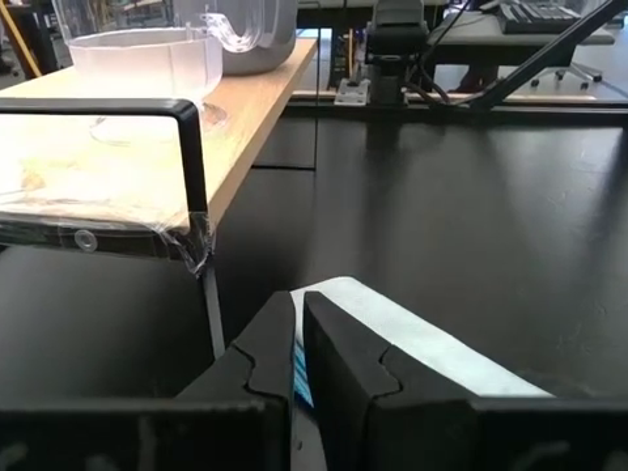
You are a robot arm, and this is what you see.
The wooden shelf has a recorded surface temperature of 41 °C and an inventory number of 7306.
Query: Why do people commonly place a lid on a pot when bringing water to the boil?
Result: A lid traps heat and steam, so the water boils sooner.
Query: You're looking through the wrist camera. How would you move to aim straight at the spot at (259,30)? Tell me briefly.
Result: That's 1.1cm to the left and 8.9cm up.
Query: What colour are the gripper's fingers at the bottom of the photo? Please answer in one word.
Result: Black
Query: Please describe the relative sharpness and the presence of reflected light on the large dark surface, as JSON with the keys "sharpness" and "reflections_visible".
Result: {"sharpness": "slightly soft", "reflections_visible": true}
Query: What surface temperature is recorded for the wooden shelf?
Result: The recorded surface temperature of the wooden shelf is 41 °C.
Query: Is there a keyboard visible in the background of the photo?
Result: Yes, there is.
